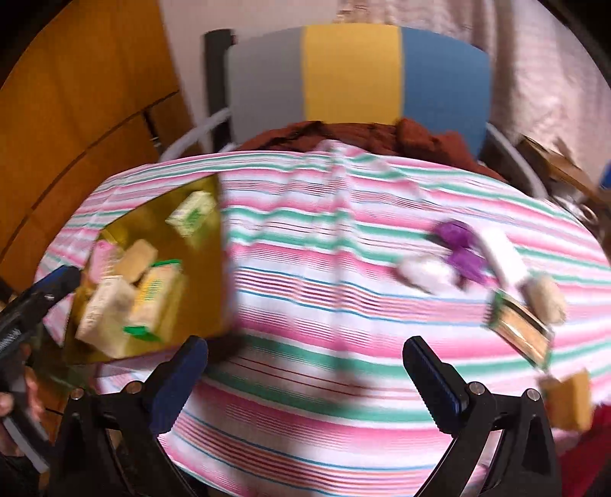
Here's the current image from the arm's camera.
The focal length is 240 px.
1. How much distance separates the camera from the point at (249, 286)?
1) 10.3 inches
2) 6.3 inches
1) 10.3 inches
2. What depth does the camera see the point at (122, 329) at?
1) 14.6 inches
2) 8.5 inches
2) 8.5 inches
3. Between the point at (445, 108) and the point at (273, 358), which is nearer the lens?
1) the point at (445, 108)
2) the point at (273, 358)
2) the point at (273, 358)
4. Measure how far the point at (238, 340) and the point at (273, 358) are from each other.
1) 0.4 inches
2) 0.8 inches
3) 1.6 inches
4) 3.5 inches
3) 1.6 inches
5. Tell me the distance between the camera and the point at (238, 340).
1) 8.8 inches
2) 4.4 inches
1) 8.8 inches
6. Depth estimate for the point at (270, 148), please.
1) 7.6 inches
2) 45.1 inches
3) 13.8 inches
4) 25.0 inches
4) 25.0 inches
7. What's the depth of the point at (495, 317) in this frame?
1) 4.9 inches
2) 7.8 inches
3) 3.0 inches
2) 7.8 inches
